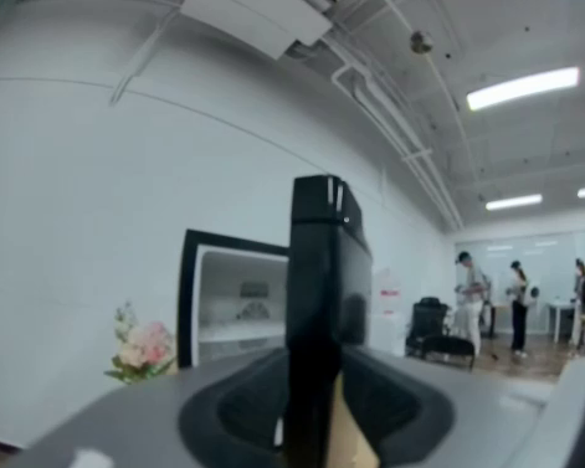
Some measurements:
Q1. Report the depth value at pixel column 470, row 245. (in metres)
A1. 3.739 m

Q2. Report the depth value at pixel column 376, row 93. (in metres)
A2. 1.382 m

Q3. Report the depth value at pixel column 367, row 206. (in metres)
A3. 2.004 m

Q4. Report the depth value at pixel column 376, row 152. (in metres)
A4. 2.438 m

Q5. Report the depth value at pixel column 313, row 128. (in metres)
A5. 1.702 m

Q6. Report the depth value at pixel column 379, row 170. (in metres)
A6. 2.382 m

